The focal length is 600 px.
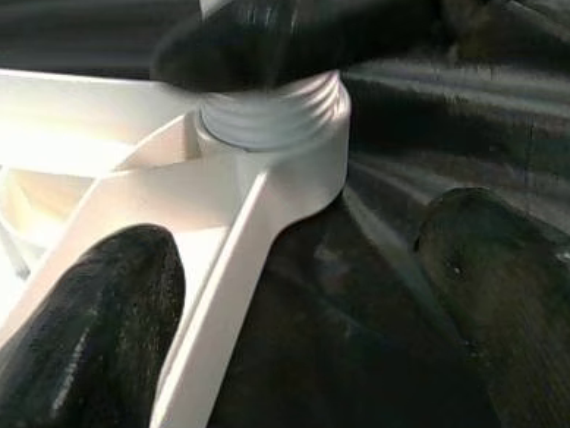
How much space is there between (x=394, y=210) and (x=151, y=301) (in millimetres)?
144

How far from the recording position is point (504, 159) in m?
0.227

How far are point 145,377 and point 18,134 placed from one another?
189 mm

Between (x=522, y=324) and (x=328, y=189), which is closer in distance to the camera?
(x=522, y=324)

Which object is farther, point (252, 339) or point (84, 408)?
point (252, 339)

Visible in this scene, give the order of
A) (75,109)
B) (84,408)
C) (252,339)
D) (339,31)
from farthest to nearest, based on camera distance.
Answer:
(75,109) > (252,339) > (339,31) > (84,408)

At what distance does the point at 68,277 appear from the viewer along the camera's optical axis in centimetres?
7.8

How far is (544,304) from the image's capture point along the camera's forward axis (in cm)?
7.3

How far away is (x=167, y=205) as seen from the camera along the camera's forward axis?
0.209m

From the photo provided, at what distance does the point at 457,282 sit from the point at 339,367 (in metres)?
0.091

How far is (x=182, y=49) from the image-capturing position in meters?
0.167

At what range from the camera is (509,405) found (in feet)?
0.269

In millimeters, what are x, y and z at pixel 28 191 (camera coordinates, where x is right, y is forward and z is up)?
(-97, 219, 8)

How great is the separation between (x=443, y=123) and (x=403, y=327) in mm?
94

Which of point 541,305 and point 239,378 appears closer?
point 541,305

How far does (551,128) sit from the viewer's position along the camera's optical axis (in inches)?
9.20

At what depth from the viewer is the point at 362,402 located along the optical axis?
17.2 cm

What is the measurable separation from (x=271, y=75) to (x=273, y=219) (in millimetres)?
59

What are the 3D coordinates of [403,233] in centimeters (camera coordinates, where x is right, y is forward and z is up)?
(4.1, 21.0, -0.7)

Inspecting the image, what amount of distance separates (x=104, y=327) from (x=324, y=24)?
4.13 inches

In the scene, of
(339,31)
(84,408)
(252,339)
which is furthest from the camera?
(252,339)

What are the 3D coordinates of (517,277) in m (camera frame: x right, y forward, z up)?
(0.029, 0.078, -0.008)

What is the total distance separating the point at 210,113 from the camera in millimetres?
198
